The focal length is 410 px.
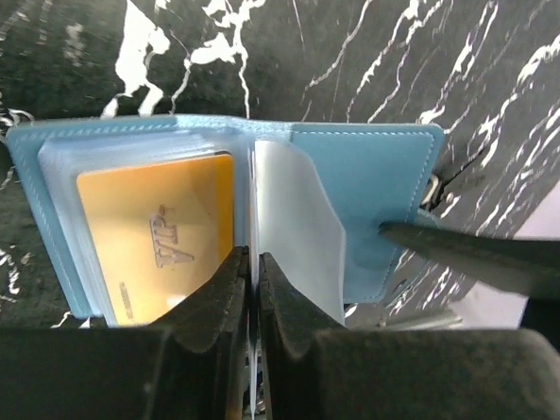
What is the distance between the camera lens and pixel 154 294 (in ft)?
0.567

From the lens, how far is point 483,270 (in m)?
0.160

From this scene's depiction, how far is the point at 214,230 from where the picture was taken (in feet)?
0.531

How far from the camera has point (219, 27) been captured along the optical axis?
156 mm

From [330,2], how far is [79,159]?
0.123m

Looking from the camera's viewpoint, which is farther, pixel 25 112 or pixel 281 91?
pixel 281 91

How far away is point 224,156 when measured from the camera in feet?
0.483

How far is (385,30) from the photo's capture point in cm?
20.6

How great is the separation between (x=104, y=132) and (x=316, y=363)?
12.3cm

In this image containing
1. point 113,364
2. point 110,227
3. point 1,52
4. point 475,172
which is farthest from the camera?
point 475,172

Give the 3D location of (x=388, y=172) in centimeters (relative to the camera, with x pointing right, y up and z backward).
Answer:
(4.2, 1.5, -16.2)

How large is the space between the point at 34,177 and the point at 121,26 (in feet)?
0.194

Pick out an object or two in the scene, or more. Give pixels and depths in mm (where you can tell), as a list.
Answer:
- holder (365, 190): 165 mm
- clear inner leaf (294, 222)
- bench (432, 58): 238 mm

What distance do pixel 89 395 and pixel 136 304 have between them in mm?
154

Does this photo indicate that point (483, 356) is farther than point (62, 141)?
No

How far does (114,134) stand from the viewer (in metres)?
0.136

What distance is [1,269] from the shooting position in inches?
6.33

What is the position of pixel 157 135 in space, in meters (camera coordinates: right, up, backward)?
(-0.043, 0.026, -0.139)
